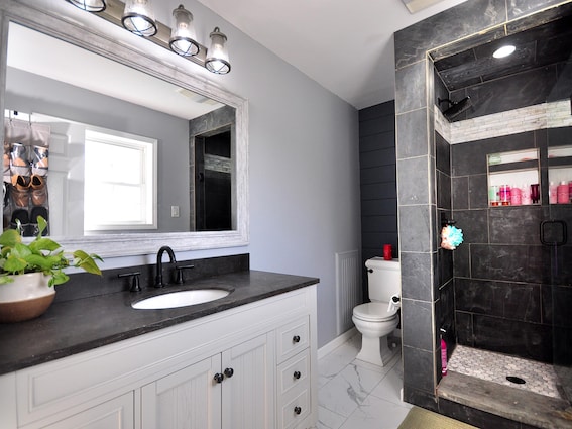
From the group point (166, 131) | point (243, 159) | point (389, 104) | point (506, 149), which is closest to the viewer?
point (166, 131)

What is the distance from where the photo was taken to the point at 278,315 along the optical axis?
136cm

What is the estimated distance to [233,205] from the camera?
6.03ft

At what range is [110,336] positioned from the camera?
83cm

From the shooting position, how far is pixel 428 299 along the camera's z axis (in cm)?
178

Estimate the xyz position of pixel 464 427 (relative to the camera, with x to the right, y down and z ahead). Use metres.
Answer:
(1.06, 1.26, 1.61)

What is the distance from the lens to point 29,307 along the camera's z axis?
0.93 m

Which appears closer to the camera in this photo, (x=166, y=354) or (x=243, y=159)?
(x=166, y=354)

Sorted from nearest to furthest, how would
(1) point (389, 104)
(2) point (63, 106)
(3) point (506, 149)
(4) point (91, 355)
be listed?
(4) point (91, 355) < (2) point (63, 106) < (3) point (506, 149) < (1) point (389, 104)

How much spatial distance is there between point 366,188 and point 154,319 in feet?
8.75

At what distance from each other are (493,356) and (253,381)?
7.05ft

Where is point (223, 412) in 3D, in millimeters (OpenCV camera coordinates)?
(-241, 771, 1107)

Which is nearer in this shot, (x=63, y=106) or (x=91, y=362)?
(x=91, y=362)

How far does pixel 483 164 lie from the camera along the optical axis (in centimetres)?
237

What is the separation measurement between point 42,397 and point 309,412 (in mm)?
1259

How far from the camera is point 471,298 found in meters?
2.42

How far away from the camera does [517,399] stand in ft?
5.37

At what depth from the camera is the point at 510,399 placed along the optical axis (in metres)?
1.64

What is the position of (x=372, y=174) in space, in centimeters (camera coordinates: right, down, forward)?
(98, -45, 310)

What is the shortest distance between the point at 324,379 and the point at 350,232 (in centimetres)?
143

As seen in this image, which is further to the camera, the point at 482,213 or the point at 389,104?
the point at 389,104

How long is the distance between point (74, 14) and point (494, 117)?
2917 millimetres

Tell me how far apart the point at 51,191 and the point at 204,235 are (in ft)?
2.34
